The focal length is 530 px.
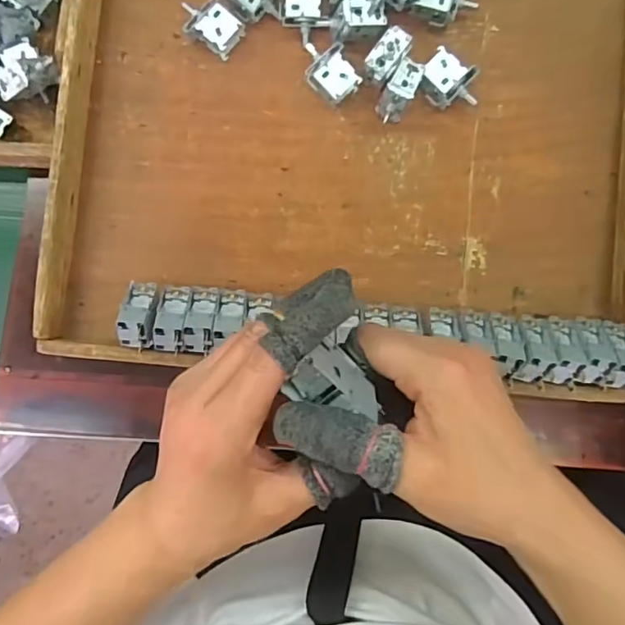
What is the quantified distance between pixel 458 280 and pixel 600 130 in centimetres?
18.8

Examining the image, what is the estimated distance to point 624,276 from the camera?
466mm

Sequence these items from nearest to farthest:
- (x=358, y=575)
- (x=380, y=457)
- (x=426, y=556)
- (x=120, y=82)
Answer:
1. (x=380, y=457)
2. (x=358, y=575)
3. (x=426, y=556)
4. (x=120, y=82)

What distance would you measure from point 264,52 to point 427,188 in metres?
0.187

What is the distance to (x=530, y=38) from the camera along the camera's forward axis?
472 mm

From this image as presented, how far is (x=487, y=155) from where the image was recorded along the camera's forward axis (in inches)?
18.59

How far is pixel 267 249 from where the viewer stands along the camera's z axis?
0.461 meters

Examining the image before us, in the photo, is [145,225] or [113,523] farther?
[145,225]

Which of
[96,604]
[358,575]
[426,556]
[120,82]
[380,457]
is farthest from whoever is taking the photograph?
[120,82]

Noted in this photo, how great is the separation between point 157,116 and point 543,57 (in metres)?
0.353

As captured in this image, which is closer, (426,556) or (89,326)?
(426,556)

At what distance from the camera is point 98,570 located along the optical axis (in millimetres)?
285

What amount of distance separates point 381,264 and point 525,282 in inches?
5.09

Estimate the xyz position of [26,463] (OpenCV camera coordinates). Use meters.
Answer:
(-0.615, 0.320, 1.159)

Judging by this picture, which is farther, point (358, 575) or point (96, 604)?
point (358, 575)

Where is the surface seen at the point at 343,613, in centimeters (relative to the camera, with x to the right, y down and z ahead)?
(1.7, 17.1, 32.4)

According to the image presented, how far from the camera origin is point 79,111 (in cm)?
43.9

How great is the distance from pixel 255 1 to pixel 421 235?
0.810 feet

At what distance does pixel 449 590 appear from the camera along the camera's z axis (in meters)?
0.365

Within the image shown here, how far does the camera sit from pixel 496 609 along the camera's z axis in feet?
1.219

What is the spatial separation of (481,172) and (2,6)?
0.445m

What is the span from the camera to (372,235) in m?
0.469

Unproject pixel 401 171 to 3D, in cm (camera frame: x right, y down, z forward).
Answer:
(7.9, -12.6, 46.9)
